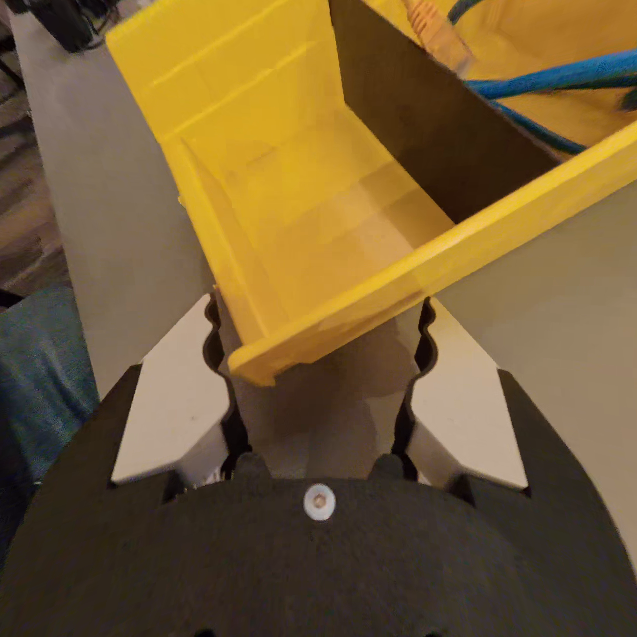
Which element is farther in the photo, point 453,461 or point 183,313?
point 183,313

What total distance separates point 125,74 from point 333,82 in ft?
0.484

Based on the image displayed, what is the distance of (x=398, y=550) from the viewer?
0.044 metres

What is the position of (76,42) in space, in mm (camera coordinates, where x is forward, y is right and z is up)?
(397, -360, 410)

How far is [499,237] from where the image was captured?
10.8cm

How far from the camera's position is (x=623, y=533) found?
0.402 feet

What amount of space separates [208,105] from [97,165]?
0.191 metres

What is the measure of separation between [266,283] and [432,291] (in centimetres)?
10.6

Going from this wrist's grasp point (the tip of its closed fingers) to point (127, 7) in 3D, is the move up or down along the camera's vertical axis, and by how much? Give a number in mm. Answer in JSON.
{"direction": "up", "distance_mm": 459}

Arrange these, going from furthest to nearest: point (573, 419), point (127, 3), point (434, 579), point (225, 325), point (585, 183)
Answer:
point (127, 3)
point (225, 325)
point (573, 419)
point (585, 183)
point (434, 579)

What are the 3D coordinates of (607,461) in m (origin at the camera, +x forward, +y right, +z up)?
(0.130, 0.141, -0.070)

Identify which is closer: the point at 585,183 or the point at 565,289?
the point at 585,183

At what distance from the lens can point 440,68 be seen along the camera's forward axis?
0.128m

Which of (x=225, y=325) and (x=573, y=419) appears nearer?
(x=573, y=419)

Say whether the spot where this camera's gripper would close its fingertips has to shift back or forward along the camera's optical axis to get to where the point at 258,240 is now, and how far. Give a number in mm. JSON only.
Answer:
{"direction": "forward", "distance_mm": 59}

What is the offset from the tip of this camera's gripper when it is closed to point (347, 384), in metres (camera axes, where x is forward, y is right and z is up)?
(0.016, 0.018, -0.056)

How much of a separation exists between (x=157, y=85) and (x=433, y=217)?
201mm

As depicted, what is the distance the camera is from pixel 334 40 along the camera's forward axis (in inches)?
7.70

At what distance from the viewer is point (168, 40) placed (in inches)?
6.36

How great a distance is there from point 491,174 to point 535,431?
0.124 m

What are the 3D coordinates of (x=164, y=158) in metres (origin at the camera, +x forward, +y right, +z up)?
(0.271, -0.156, 0.162)

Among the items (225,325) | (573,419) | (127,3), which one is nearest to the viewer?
(573,419)

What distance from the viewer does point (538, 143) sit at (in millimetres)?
106

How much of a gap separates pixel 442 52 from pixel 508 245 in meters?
0.104

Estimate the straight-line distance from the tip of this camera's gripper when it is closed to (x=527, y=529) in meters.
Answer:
0.122

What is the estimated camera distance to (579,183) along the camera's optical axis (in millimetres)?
95

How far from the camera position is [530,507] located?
5.3 cm
